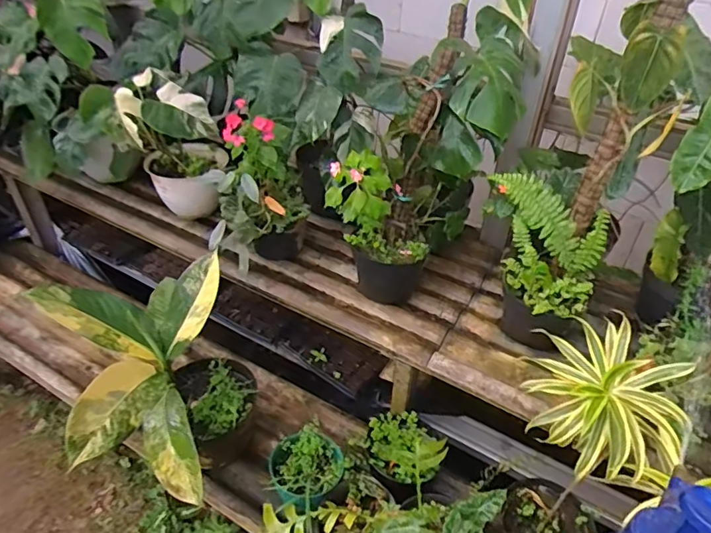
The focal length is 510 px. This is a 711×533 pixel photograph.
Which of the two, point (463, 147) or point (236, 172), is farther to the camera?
point (236, 172)

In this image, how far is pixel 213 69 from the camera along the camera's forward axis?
131.5 centimetres

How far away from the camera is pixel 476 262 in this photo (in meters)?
1.356

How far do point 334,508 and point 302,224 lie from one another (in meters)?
0.616

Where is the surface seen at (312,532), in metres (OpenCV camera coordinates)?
(-0.077, 0.483, 0.922)

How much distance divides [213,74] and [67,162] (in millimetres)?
433

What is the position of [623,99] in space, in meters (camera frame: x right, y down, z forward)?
(0.400, -0.249, 0.743)

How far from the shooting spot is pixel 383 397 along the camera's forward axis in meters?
1.288

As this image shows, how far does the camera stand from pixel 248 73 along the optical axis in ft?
3.869

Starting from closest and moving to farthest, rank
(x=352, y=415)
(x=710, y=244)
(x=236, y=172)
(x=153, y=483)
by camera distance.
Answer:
(x=710, y=244) → (x=236, y=172) → (x=352, y=415) → (x=153, y=483)

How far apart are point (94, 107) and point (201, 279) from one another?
20.51 inches

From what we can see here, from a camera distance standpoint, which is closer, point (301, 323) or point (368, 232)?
point (368, 232)

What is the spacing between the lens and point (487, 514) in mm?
837

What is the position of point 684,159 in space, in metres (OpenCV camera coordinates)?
(0.494, -0.161, 0.749)

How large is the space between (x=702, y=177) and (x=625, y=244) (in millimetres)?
976

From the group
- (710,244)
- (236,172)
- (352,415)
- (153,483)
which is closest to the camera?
(710,244)

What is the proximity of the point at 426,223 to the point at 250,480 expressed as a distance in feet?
2.321

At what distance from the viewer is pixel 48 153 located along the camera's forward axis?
1.393 m

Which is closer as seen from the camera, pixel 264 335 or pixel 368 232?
pixel 368 232

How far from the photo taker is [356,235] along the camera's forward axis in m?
1.142

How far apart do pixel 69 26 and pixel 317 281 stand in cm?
92.2

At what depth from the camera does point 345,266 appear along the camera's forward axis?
125.7 centimetres

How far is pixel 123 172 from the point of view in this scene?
4.637 ft
